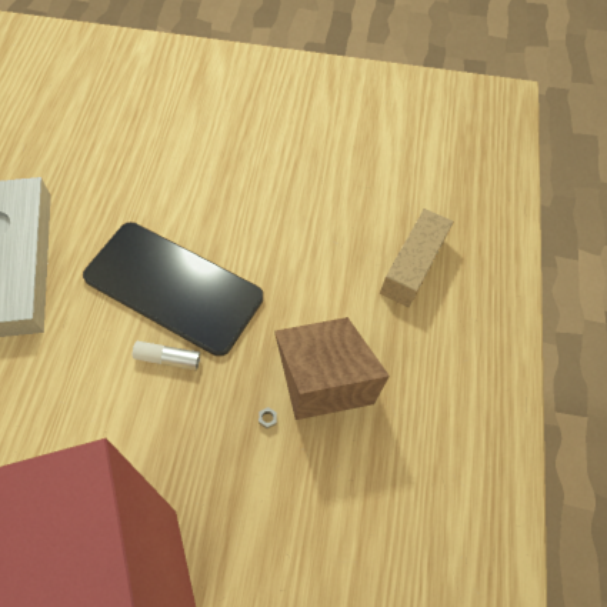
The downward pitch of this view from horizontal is 62°.
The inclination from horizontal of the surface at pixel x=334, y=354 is 39°.
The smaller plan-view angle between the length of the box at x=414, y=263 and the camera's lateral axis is 62°.
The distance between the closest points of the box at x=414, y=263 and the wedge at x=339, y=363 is 34 millimetres.
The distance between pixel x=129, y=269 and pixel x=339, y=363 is 193 millimetres.
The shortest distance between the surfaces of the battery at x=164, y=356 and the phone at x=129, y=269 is 5 millimetres.
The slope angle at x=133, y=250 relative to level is 0°.
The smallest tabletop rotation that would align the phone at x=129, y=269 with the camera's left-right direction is 29°.
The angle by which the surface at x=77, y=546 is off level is 0°.
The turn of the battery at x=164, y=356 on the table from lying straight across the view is 9°.
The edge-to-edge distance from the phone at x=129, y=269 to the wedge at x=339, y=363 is 20 millimetres.
